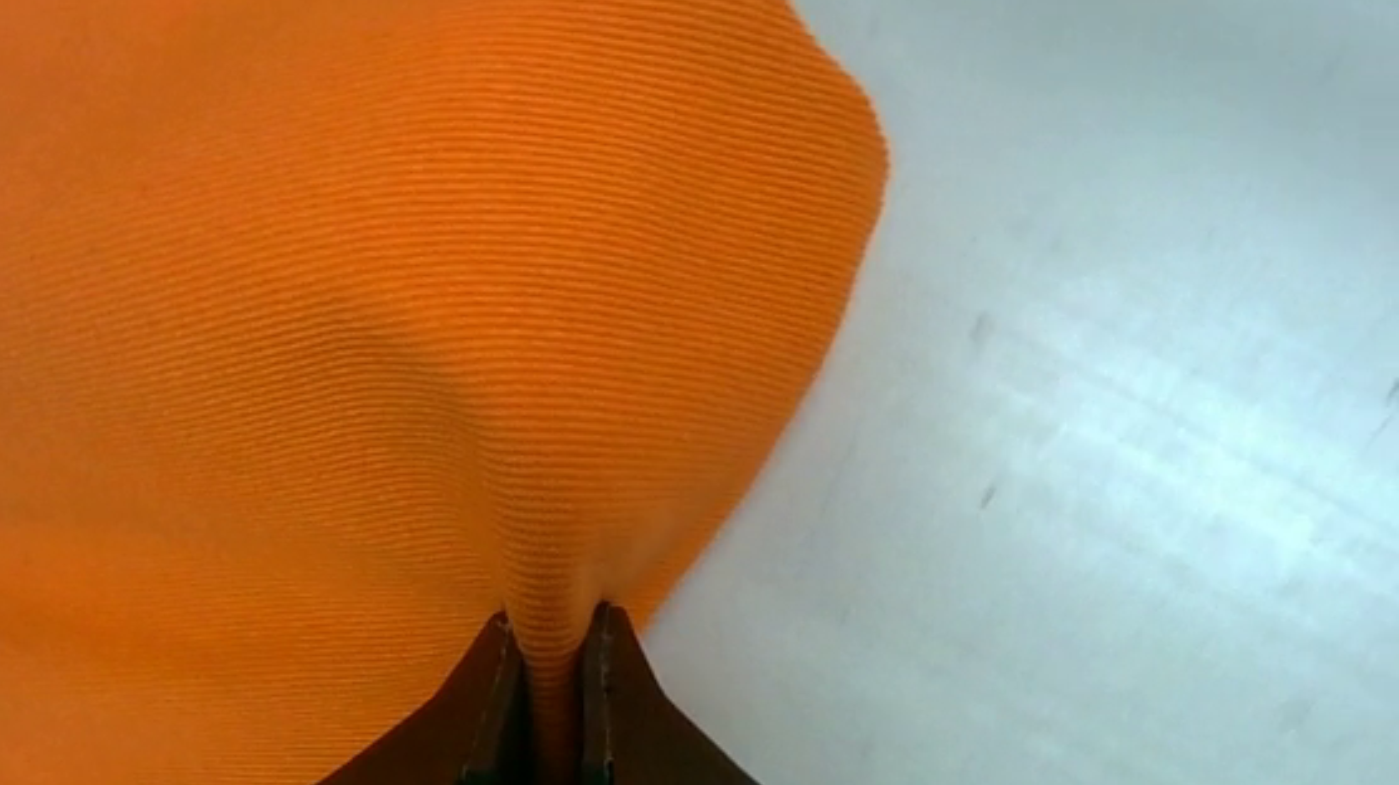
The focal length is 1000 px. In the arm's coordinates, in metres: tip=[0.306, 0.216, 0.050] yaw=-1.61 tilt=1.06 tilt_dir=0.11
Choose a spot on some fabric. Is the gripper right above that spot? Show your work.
Fabric: at (310, 283)
Where the gripper would land: (564, 633)
Offset right in the image ~ -0.030 m
Offset up in the image ~ 0.049 m
Image right, in the arm's axes = (cos(yaw), sin(yaw)) = (cos(-1.61), sin(-1.61)) = (-0.039, -0.999)
Image up, in the arm's axes = (-sin(yaw), cos(yaw)) = (0.999, -0.039)
Move = offset right * image right + offset up * image up = -0.030 * (-0.039, -0.999) + 0.049 * (0.999, -0.039) = (0.050, 0.028) m
Target = tip + move = (0.306, 0.216) + (0.050, 0.028) = (0.356, 0.244) m
Distance to move = sqrt(0.050**2 + 0.028**2) = 0.057 m
Lined up (within 0.02 m)? 0.057 >= 0.02, so no
